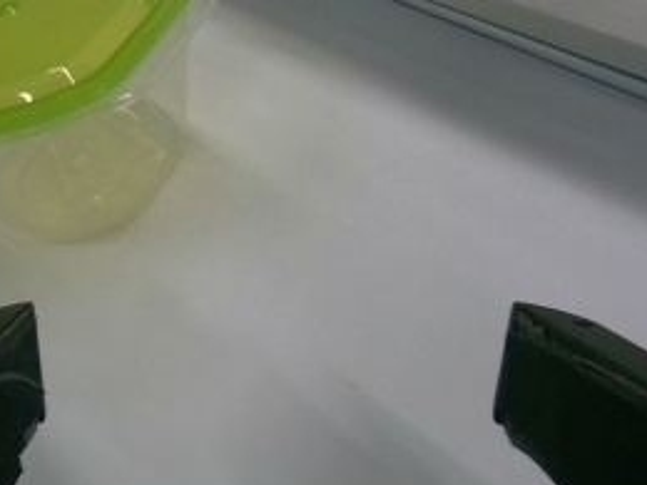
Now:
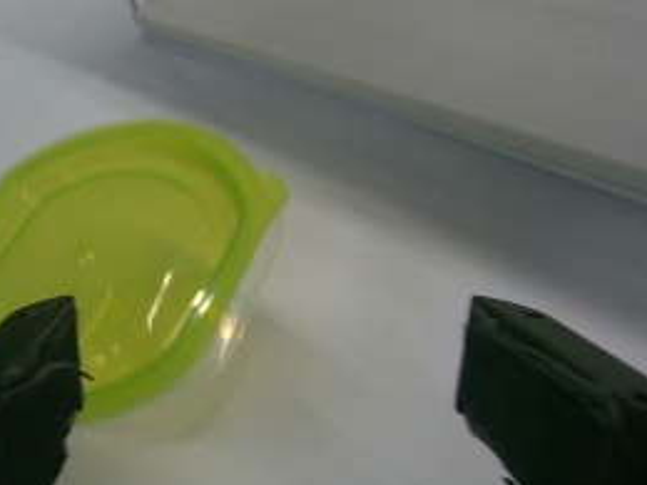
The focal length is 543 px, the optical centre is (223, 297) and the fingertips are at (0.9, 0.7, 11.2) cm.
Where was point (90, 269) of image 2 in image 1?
[12, 24]
